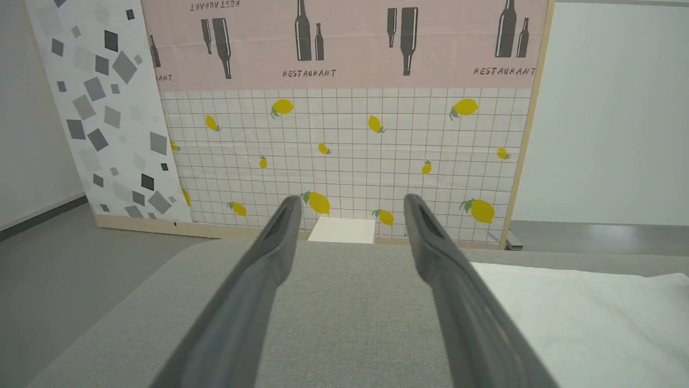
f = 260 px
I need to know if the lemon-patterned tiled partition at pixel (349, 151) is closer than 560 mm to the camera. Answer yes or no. No
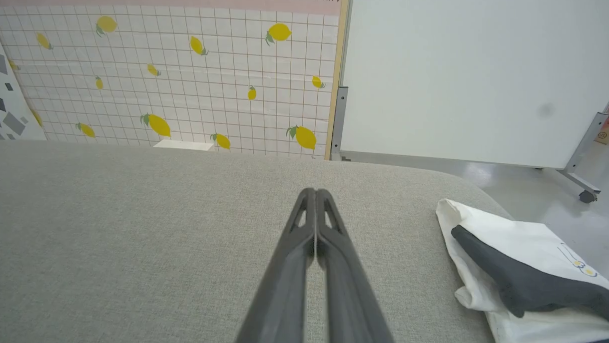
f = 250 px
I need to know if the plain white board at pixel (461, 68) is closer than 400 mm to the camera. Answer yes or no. No
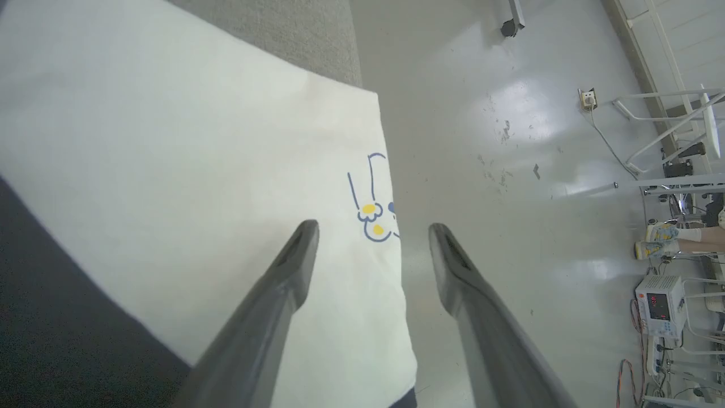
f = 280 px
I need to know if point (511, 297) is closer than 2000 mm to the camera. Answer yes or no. Yes
